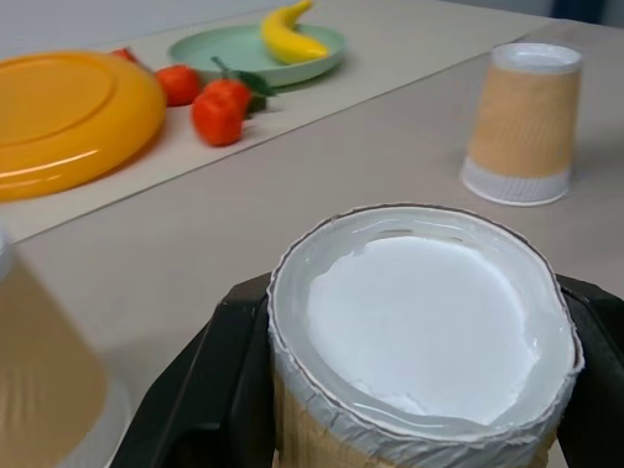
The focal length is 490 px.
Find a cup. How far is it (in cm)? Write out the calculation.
Pixel: (519, 161)
Endpoints: (512, 204), (532, 44)
Span in pixels = sqrt((532 - 512)**2 + (204 - 44)**2) = 161 px
True span ~ 9.9 cm
Depth = focal length * true span / span in pixels = 490 * 9.9 / 161 = 30.1 cm
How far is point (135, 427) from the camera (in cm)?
6.2
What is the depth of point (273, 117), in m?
0.428
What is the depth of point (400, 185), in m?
0.331
